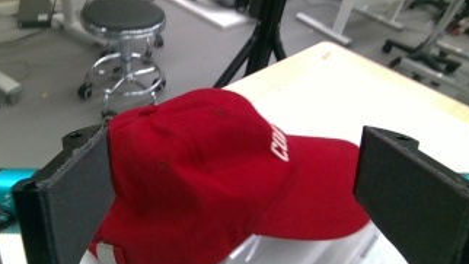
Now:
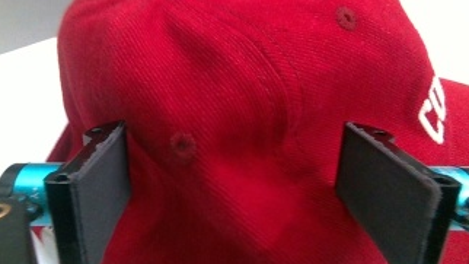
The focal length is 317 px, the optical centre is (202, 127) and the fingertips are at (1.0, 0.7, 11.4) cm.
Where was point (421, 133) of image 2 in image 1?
[275, 156]
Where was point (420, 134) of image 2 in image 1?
[274, 157]
